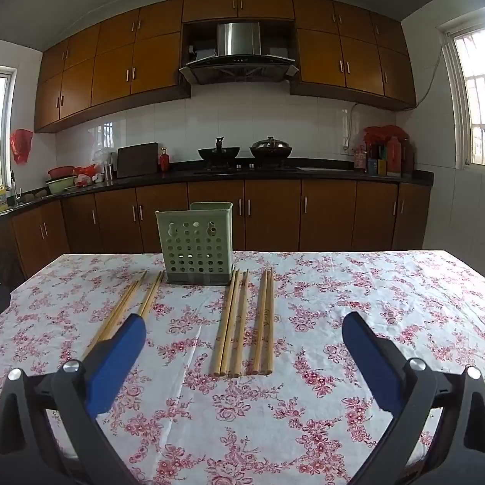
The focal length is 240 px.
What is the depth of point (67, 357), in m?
0.233
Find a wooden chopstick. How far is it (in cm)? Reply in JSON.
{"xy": [218, 347], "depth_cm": 28.3}
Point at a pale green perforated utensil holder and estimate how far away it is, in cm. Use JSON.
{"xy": [195, 237], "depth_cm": 40.1}
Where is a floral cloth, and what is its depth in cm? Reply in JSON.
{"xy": [294, 433], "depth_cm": 16.9}
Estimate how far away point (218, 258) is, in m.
0.417
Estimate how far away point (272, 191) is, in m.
1.507
